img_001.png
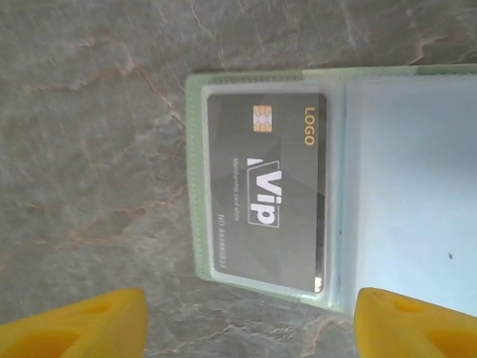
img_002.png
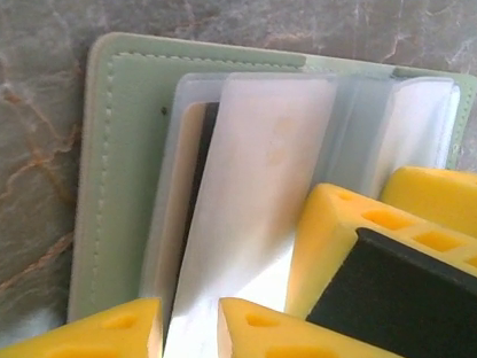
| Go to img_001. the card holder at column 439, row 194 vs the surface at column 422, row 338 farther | the card holder at column 439, row 194 |
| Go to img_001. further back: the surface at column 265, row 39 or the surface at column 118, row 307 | the surface at column 265, row 39 |
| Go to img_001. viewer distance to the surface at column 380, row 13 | 13.3 cm |
